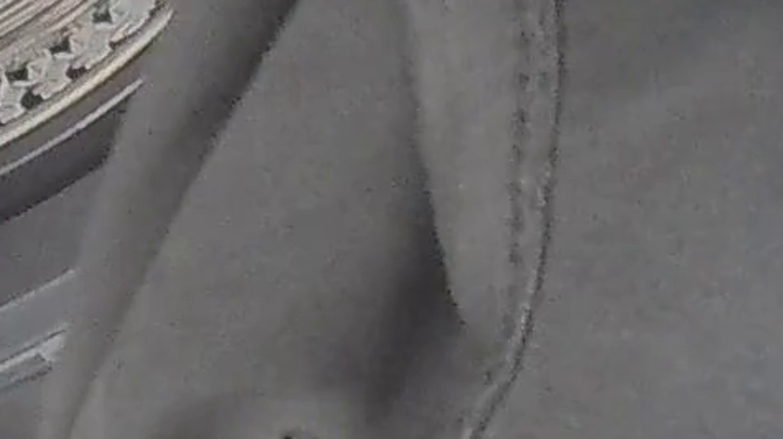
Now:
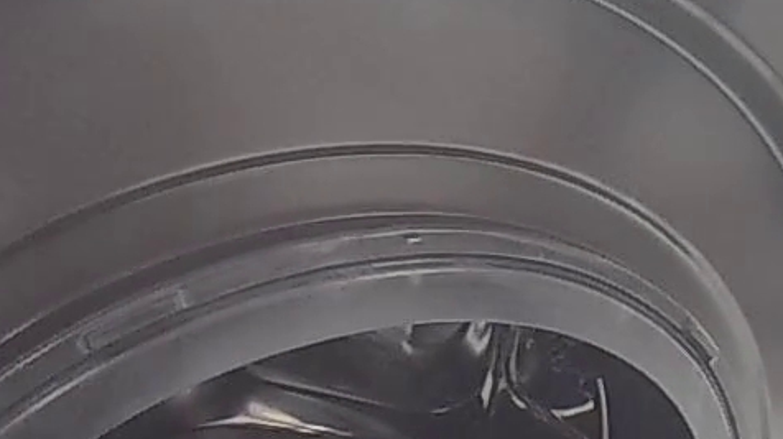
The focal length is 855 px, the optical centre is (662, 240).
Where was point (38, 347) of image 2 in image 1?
moved
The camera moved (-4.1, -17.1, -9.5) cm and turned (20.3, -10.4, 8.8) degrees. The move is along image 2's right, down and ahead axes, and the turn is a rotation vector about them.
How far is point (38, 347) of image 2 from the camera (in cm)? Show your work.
In image 1: it moved, so can't triangulate
Depth ≈ 13.6 cm
